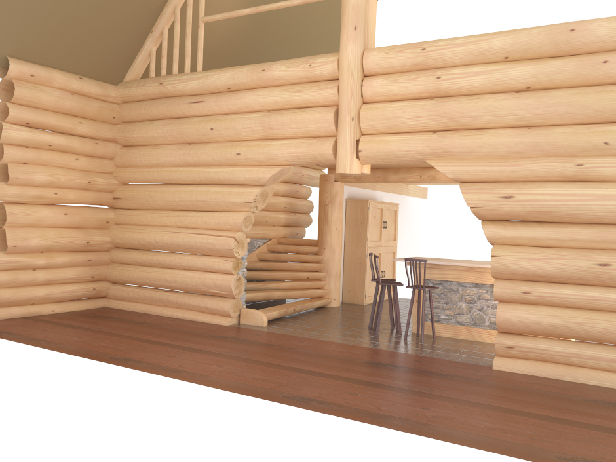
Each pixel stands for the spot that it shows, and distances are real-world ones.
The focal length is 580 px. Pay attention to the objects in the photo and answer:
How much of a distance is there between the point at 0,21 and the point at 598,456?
9889mm

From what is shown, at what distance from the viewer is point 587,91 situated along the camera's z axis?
719 cm

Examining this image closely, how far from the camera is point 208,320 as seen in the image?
1019 centimetres

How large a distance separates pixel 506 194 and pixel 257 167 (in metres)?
4.13

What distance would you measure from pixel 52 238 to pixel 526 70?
8226mm

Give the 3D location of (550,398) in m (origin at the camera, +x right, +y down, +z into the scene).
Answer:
(2.65, 1.84, 6.36)

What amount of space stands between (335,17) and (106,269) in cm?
831

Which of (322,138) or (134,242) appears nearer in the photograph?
(322,138)

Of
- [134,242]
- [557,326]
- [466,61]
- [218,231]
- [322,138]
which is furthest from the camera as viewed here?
[134,242]

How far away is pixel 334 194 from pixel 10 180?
6351 mm

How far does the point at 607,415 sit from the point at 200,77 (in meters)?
8.16

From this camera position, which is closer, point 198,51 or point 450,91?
point 450,91

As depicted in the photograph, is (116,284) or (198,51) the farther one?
(116,284)

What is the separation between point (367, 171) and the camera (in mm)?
9192

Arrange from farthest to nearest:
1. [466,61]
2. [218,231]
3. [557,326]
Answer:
[218,231] → [466,61] → [557,326]

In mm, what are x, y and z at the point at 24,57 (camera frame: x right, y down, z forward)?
(-4795, -2937, 9834)

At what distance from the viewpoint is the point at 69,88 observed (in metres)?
10.6

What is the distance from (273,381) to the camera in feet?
21.8

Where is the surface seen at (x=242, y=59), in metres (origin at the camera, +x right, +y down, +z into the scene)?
(-1.52, -3.96, 13.42)

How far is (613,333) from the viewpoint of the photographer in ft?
22.8

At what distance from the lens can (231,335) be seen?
9.18 meters

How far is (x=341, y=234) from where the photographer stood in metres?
12.9

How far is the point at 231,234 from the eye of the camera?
10.1 metres
